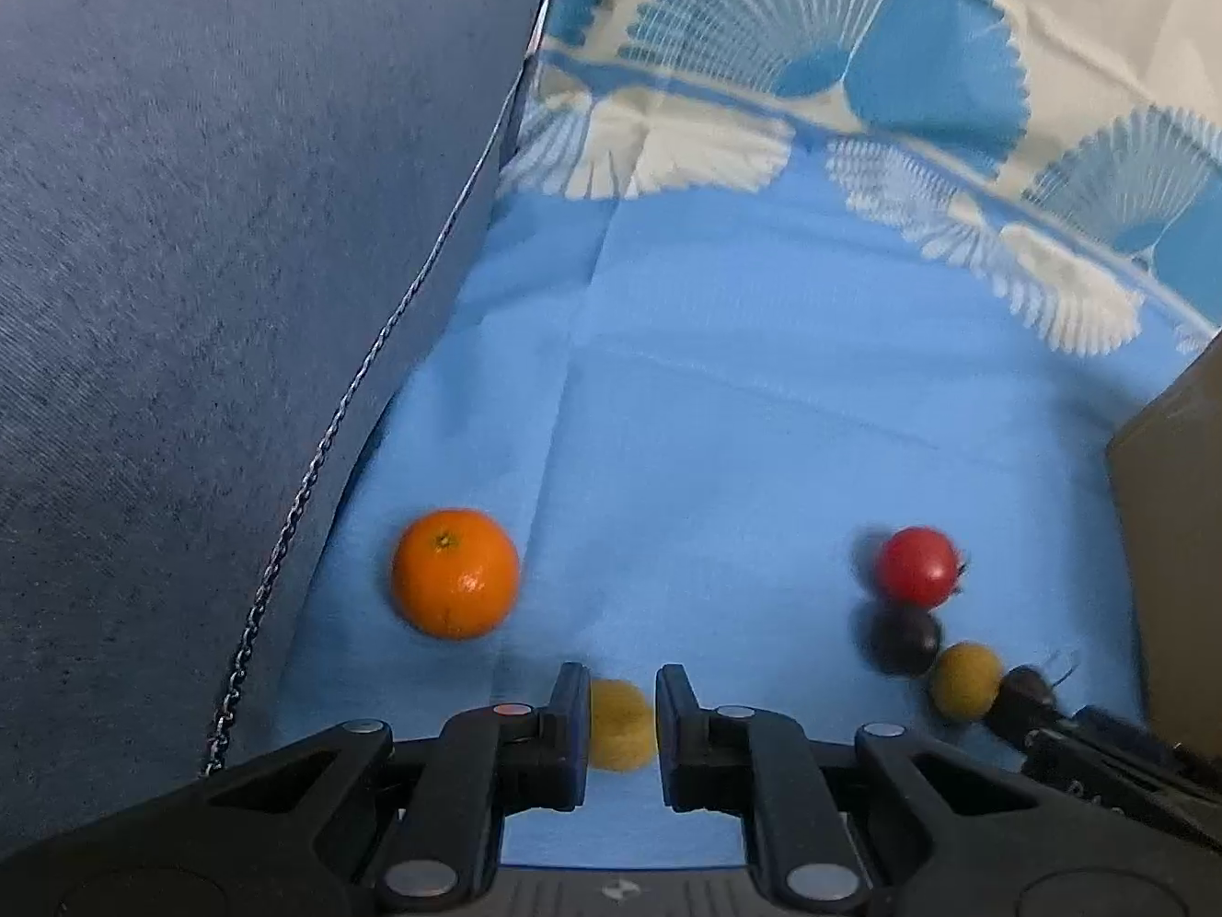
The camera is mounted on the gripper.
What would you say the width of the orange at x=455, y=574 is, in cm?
4 cm
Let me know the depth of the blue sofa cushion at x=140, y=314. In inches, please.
4 in
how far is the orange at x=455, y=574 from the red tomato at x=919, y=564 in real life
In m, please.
0.16 m
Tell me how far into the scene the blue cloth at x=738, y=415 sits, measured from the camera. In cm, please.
27 cm
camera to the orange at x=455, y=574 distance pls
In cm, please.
19 cm
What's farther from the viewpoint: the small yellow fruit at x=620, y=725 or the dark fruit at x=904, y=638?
The dark fruit
